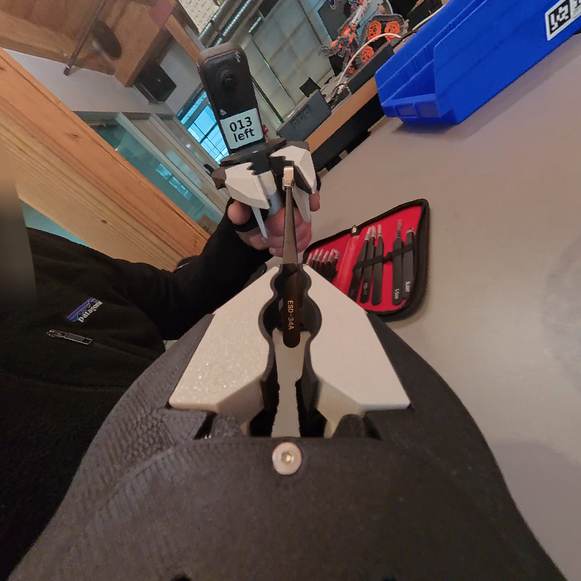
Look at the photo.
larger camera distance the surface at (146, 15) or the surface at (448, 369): the surface at (146, 15)
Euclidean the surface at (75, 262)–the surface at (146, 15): 554 centimetres
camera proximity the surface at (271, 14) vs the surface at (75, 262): the surface at (75, 262)
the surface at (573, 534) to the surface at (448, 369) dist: 8 centimetres
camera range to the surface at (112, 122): 351 centimetres
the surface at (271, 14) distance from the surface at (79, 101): 432 centimetres
